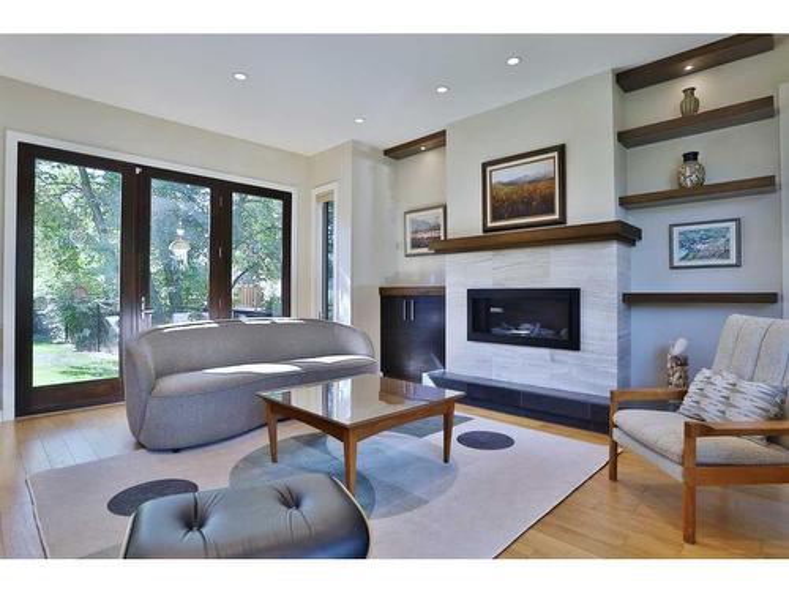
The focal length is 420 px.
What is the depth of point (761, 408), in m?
2.082
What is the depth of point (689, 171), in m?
3.373
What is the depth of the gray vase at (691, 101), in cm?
338.7
